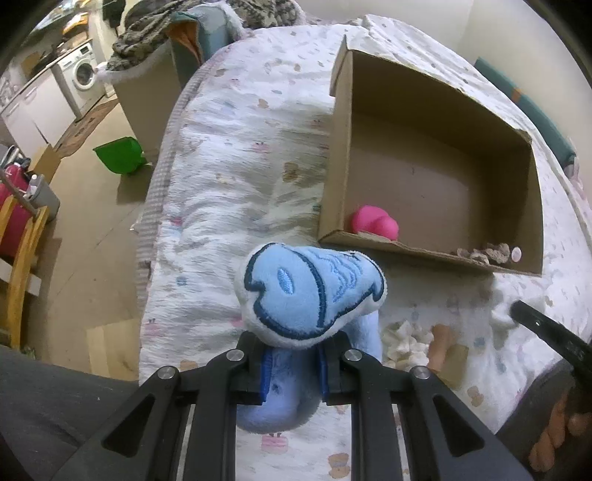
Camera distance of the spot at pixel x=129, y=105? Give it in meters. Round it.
0.52 meters
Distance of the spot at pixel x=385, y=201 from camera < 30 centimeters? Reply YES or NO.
YES
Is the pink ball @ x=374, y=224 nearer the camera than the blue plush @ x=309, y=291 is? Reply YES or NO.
NO
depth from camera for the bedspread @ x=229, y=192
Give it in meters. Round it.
0.24 meters
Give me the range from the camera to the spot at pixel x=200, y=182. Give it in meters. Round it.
0.24 meters
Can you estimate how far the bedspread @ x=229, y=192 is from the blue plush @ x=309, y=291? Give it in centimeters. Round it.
20 centimeters
